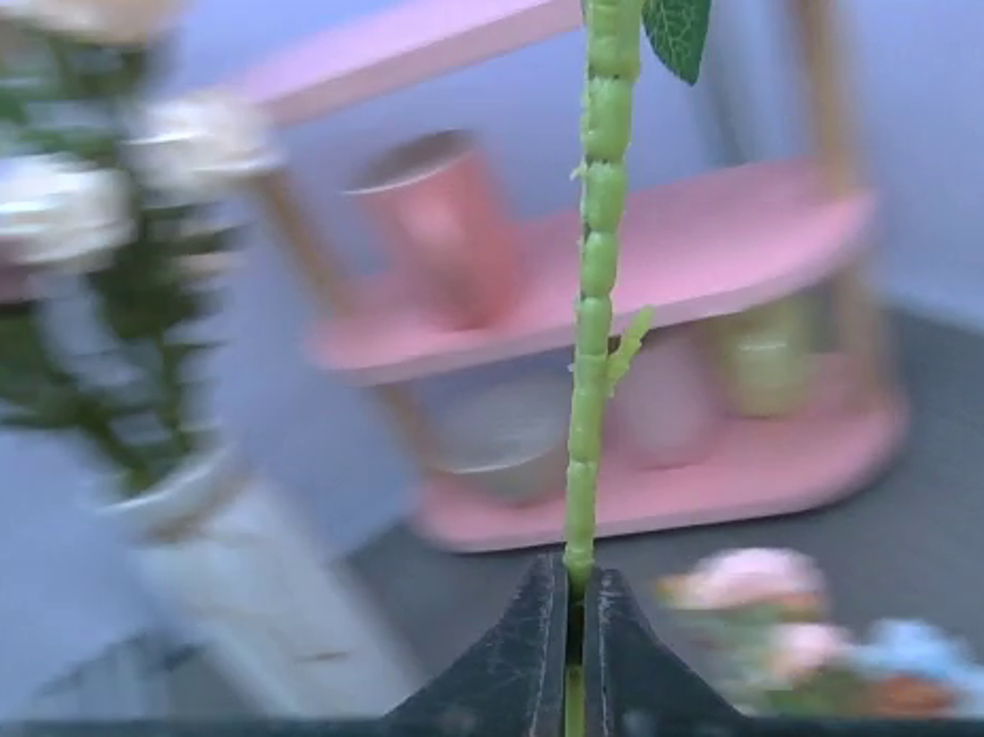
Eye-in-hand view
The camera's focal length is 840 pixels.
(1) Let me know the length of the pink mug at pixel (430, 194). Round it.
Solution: 12 centimetres.
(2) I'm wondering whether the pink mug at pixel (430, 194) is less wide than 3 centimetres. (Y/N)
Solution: N.
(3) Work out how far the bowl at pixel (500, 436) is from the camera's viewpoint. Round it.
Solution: 67 centimetres.
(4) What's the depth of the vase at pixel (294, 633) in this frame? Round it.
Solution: 46 centimetres.
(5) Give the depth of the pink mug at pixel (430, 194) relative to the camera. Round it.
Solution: 46 centimetres.
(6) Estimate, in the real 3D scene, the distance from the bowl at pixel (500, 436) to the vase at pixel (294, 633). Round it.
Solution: 26 centimetres.
